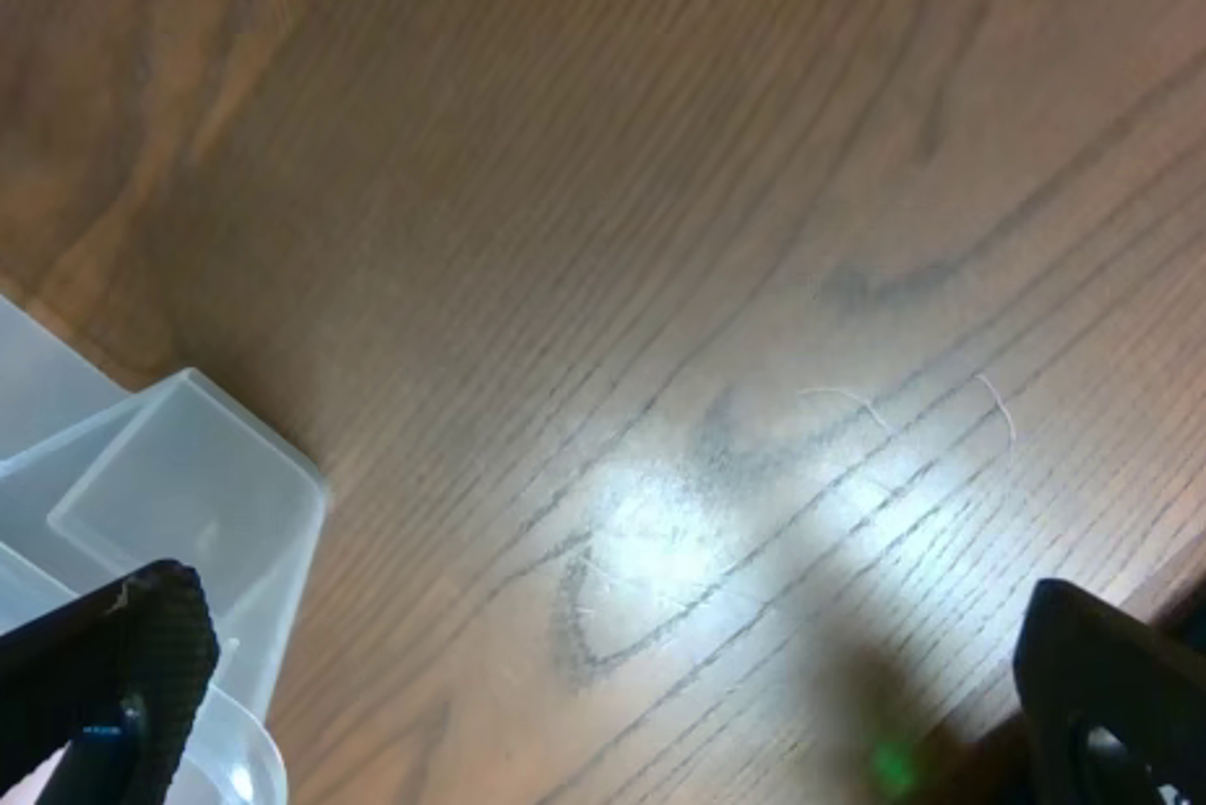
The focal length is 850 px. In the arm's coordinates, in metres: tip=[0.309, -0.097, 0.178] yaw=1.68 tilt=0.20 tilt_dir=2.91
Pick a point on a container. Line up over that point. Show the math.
Container: pixel (16, 478)
Spot straight below the gripper: (567, 301)
Error right in the picture ≈ -0.186 m
Error up in the picture ≈ -0.059 m
Picture right, in the arm's axes = (cos(yaw), sin(yaw)) = (cos(1.68), sin(1.68)) = (-0.109, 0.994)
Picture up, in the arm's axes = (-sin(yaw), cos(yaw)) = (-0.994, -0.109)
Move = error right × picture right + error up × picture up = -0.186 × (-0.109, 0.994) + (-0.059) × (-0.994, -0.109) = (0.079, -0.178) m
Goal = tip + move = (0.309, -0.097) + (0.079, -0.178) = (0.388, -0.275) m
Length of the move = √(0.079² + (-0.178)²) = 0.195 m
Lined up already (within 0.02 m)? 0.195 ≥ 0.02, so no
